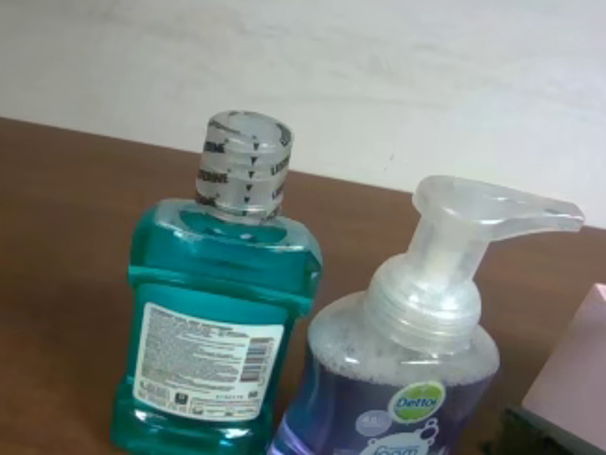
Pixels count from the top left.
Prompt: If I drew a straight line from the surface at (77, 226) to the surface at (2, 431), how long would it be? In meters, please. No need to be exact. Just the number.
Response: 0.20

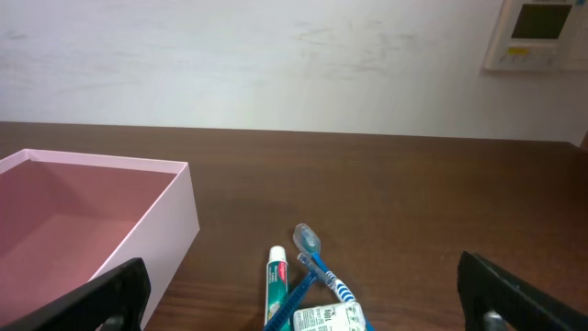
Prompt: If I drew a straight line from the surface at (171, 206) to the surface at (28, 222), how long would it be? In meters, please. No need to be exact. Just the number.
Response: 0.20

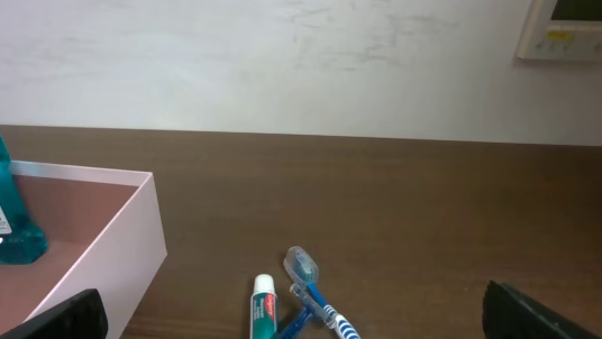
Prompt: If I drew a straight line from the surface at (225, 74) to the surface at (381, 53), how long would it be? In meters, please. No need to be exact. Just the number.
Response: 0.25

